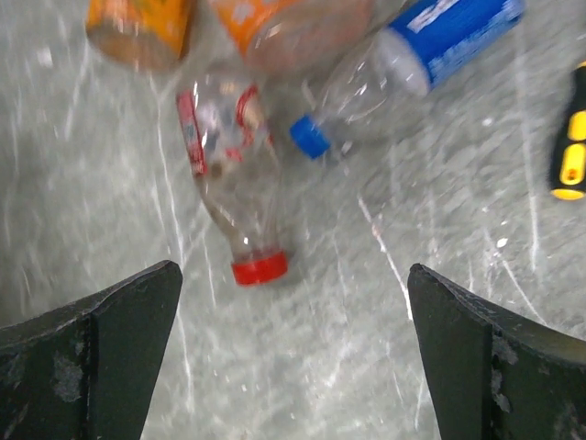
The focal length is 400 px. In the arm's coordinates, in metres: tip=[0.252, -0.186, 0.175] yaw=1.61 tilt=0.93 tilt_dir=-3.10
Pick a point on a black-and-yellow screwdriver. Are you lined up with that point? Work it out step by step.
Black-and-yellow screwdriver: pixel (574, 138)
Spot straight below the gripper: (304, 253)
Gap right in the picture ≈ 0.193 m
Gap up in the picture ≈ 0.084 m
Picture right, in the arm's axes = (cos(yaw), sin(yaw)) = (cos(1.61), sin(1.61)) = (-0.039, 0.999)
Picture up, in the arm's axes = (-sin(yaw), cos(yaw)) = (-0.999, -0.039)
Move = gap right × picture right + gap up × picture up = 0.193 × (-0.039, 0.999) + 0.084 × (-0.999, -0.039) = (-0.091, 0.190) m
New position = tip + move = (0.252, -0.186) + (-0.091, 0.190) = (0.161, 0.004) m
Length of the move = √((-0.091)² + 0.190²) = 0.211 m
Lined up (within 0.02 m)? 0.211 ≥ 0.02, so no
